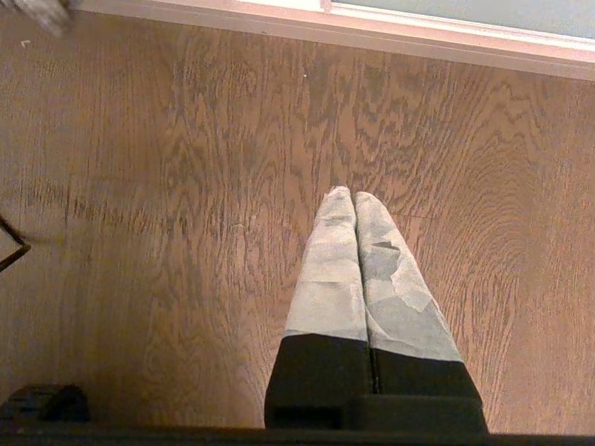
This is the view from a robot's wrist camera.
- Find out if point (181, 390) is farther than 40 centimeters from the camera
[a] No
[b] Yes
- b
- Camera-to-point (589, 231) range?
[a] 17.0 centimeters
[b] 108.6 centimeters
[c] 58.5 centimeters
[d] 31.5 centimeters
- c
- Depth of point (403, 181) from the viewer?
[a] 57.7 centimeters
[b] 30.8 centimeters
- a
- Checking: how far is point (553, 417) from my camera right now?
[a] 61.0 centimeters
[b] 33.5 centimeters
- a
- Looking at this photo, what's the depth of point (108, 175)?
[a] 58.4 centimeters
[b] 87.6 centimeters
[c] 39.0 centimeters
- a
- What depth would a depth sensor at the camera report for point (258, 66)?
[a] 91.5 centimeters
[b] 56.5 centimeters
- b
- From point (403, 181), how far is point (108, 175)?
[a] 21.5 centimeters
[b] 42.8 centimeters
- b
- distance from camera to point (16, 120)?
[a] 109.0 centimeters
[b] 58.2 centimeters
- b
